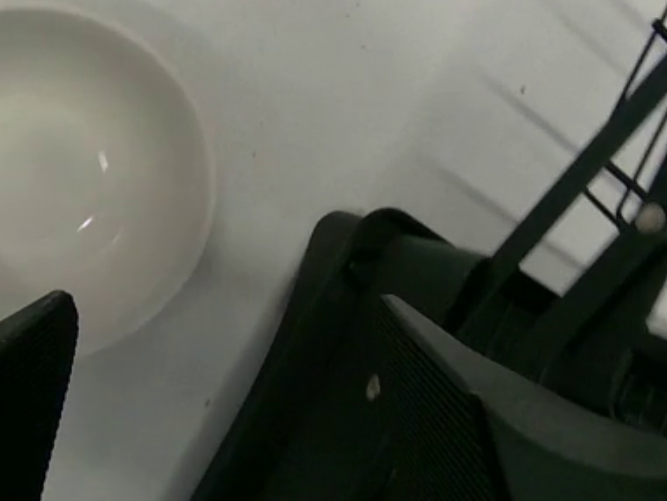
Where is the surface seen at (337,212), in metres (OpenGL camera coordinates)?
(0.001, 0.018, -0.321)

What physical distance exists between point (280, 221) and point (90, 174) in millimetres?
88

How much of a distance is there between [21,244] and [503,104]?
9.52 inches

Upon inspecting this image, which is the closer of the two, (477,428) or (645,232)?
(477,428)

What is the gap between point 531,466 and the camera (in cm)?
7.0

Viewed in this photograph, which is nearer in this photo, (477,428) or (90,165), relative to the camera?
(477,428)

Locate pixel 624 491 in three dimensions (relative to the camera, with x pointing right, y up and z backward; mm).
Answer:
(21, -17, -53)

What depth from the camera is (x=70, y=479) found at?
0.934 ft

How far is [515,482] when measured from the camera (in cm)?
7.3

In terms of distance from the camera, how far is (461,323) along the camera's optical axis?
22.8 cm

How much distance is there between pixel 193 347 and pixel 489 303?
13.6cm

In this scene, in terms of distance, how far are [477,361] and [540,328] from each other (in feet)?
0.32

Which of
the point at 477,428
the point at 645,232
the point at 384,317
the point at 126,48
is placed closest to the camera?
the point at 477,428

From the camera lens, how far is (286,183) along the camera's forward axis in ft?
1.01

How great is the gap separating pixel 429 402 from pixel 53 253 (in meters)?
0.20

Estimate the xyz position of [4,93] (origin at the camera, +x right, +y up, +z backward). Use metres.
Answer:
(-0.120, 0.057, -0.236)

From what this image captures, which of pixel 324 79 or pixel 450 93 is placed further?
pixel 450 93

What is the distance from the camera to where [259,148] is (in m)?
0.30

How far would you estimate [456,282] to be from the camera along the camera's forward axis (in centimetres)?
23.1

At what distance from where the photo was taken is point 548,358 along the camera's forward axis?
0.19m

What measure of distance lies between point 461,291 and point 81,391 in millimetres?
163

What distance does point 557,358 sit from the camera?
0.19m

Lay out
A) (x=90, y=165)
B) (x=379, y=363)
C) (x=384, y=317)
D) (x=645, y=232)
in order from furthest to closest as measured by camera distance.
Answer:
(x=90, y=165), (x=379, y=363), (x=645, y=232), (x=384, y=317)
